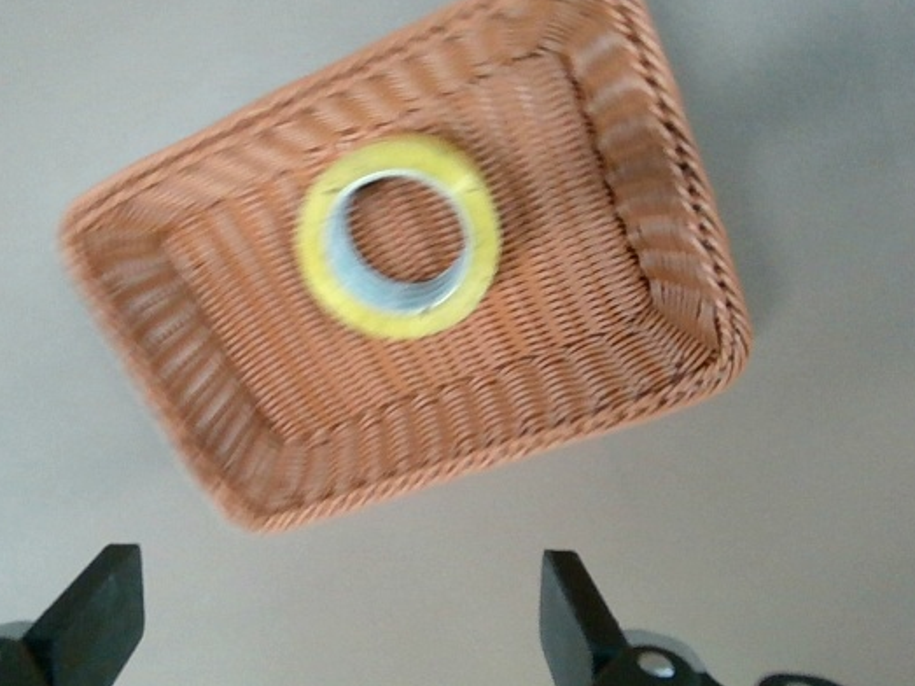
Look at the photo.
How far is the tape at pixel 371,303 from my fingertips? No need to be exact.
roughly 0.25 m
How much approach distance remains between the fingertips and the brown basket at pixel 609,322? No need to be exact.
Roughly 0.27 m ahead of the tips.
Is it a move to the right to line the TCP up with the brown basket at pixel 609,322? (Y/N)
Y
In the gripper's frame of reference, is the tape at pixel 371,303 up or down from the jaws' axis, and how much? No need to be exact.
It's 0.06 m up.
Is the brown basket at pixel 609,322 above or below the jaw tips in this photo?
The brown basket at pixel 609,322 appears above the jaw tips in the photo.
